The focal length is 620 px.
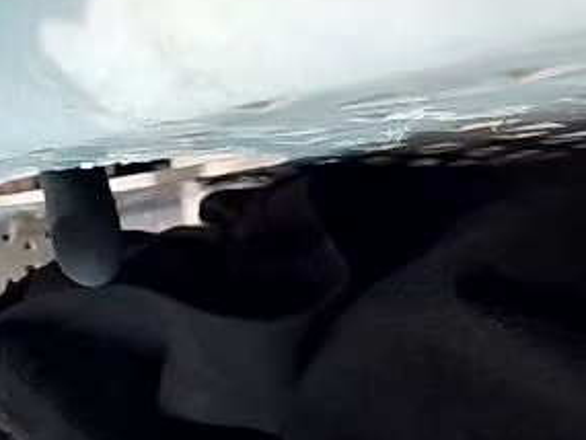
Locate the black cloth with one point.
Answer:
(461, 424)

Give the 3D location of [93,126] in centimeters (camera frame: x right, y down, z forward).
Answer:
(-2.3, -1.1, 7.1)

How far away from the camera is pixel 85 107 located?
69mm

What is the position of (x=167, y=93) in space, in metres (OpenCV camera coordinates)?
(-0.013, -0.013, 0.064)

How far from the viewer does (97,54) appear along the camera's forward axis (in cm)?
6.3

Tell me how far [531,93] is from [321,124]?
2.3 cm

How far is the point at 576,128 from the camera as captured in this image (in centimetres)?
9.9

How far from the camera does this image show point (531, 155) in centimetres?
11.7

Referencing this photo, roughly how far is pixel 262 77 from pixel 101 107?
0.02m

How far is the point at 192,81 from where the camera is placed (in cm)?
6.2

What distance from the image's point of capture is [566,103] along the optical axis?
3.13 inches

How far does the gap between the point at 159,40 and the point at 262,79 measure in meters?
0.01

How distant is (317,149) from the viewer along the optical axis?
114mm

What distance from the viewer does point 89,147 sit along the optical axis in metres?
0.08
